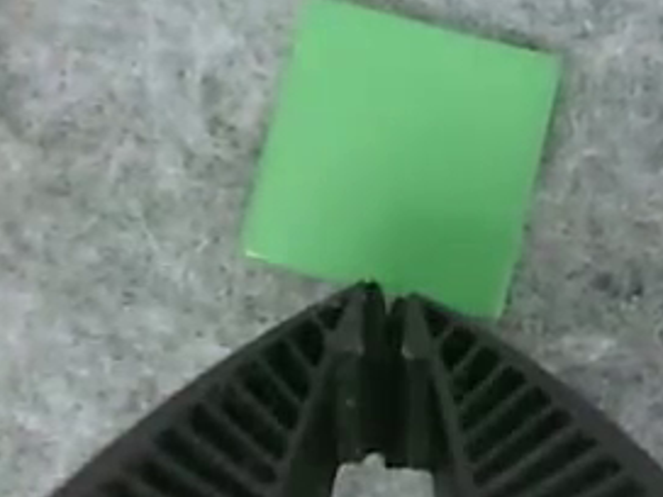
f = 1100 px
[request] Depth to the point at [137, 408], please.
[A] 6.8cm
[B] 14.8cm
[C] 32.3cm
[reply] B
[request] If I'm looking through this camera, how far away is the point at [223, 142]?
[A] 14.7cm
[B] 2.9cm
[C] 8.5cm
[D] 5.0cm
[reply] A
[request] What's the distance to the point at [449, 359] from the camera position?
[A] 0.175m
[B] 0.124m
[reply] B
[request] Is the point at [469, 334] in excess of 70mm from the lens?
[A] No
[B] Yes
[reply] B
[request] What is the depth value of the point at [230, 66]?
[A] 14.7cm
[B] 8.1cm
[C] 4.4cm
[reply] A
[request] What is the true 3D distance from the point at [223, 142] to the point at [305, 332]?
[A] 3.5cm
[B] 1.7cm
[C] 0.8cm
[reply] A
